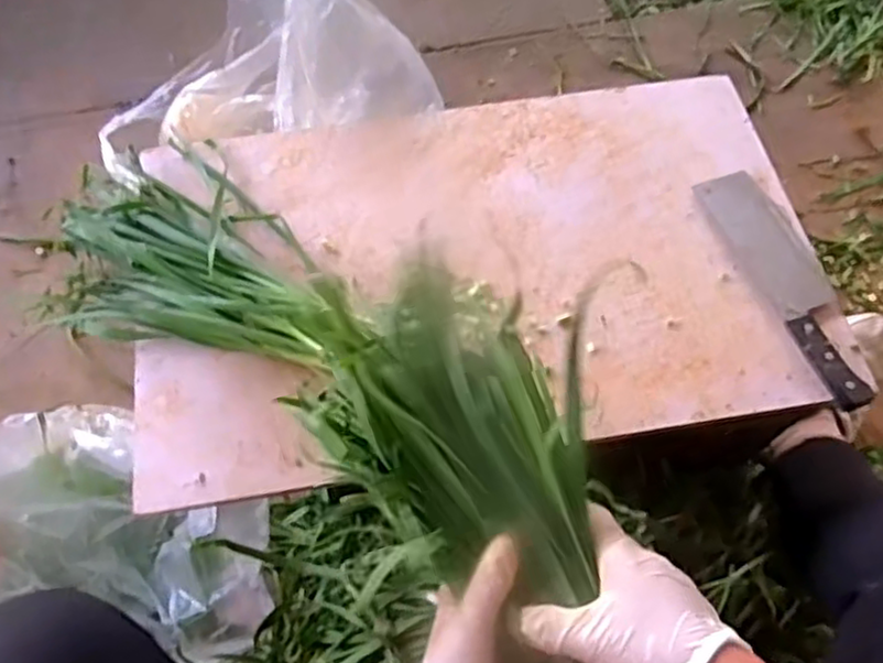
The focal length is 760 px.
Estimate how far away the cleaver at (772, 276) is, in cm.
73.0
